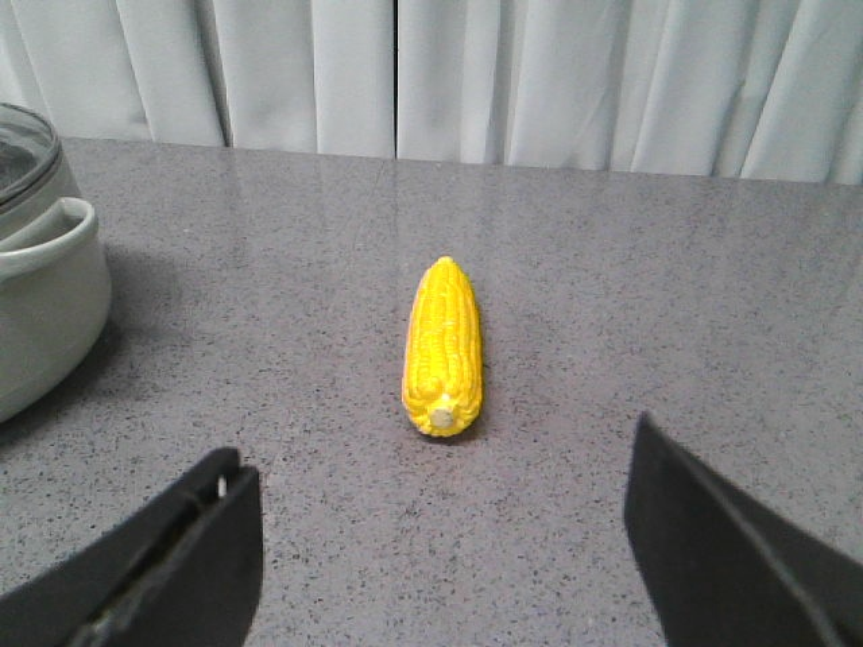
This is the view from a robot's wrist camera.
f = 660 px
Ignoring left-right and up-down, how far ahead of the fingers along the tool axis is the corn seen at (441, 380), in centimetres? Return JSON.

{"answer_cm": 24.7}

